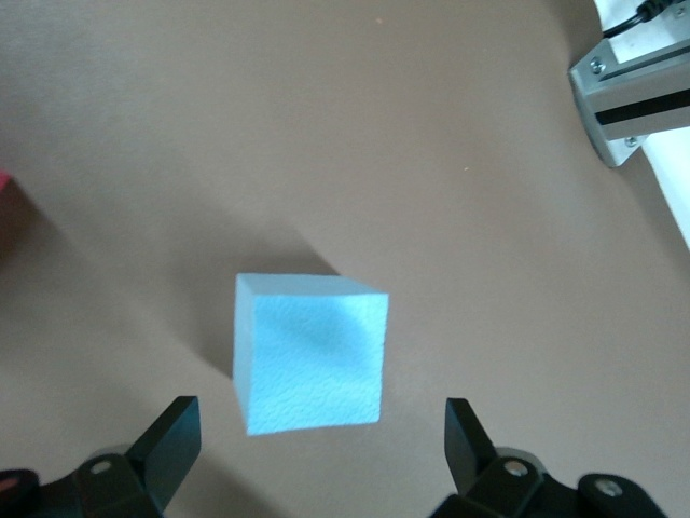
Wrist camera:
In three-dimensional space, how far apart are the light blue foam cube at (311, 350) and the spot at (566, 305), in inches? 8.6 inches
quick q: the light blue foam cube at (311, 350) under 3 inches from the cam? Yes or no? no
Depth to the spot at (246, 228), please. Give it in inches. 8.6 inches
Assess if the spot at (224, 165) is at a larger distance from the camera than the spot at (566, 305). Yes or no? no
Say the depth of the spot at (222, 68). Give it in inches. 8.1 inches
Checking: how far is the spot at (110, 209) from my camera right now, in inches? 7.7 inches
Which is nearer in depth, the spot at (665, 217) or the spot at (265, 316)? the spot at (265, 316)
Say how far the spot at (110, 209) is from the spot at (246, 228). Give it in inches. 2.5 inches
